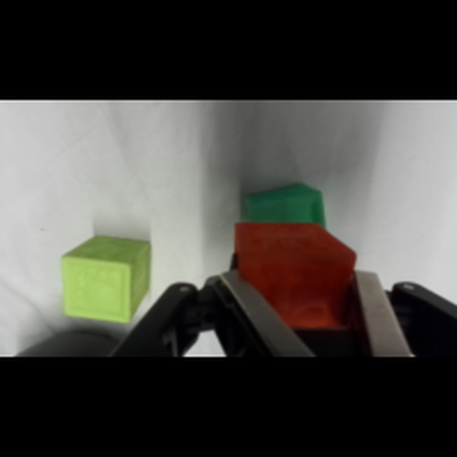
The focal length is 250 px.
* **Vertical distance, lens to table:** 23 centimetres
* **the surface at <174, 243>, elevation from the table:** 0 centimetres
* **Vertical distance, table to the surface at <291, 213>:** 5 centimetres
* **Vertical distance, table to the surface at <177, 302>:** 14 centimetres
